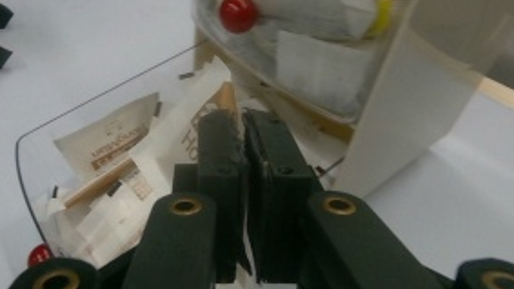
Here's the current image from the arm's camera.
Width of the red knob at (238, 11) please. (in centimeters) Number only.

1.6

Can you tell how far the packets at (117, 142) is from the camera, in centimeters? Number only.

24.7

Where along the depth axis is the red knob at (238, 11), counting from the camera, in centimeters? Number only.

16.8

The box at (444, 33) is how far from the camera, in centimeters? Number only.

16.7

